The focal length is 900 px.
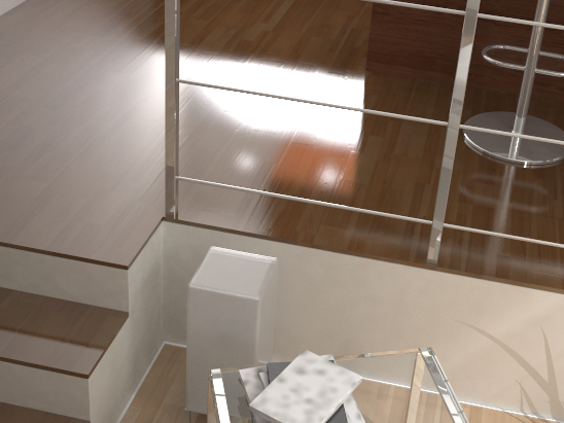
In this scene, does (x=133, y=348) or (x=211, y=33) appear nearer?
(x=133, y=348)

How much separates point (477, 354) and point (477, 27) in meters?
1.39

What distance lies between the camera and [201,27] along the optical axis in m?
3.89

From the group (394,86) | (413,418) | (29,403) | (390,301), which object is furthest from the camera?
(394,86)

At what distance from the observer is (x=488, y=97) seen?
3.45m

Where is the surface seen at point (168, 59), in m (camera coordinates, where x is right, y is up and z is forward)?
(-0.30, 0.40, 2.36)

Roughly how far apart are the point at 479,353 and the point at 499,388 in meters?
0.13

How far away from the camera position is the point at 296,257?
2564 millimetres

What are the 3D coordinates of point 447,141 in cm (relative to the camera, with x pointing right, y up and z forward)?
(42, 18, 228)

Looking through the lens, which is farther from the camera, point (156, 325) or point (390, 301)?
point (156, 325)

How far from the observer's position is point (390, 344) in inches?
104

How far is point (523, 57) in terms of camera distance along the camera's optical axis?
3.40 meters

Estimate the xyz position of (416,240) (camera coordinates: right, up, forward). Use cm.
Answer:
(38, -8, 257)

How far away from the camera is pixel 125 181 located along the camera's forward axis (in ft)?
9.05

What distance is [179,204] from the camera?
2667 millimetres

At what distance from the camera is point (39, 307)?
2480 millimetres

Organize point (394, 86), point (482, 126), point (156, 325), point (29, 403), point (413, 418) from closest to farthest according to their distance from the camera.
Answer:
point (413, 418)
point (29, 403)
point (156, 325)
point (482, 126)
point (394, 86)

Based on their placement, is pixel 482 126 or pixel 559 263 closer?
pixel 559 263

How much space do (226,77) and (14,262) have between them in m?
1.27

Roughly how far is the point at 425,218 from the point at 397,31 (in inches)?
42.8

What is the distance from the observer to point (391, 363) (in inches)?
86.8

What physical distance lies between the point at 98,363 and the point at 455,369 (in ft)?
3.30

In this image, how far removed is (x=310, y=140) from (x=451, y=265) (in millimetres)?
788
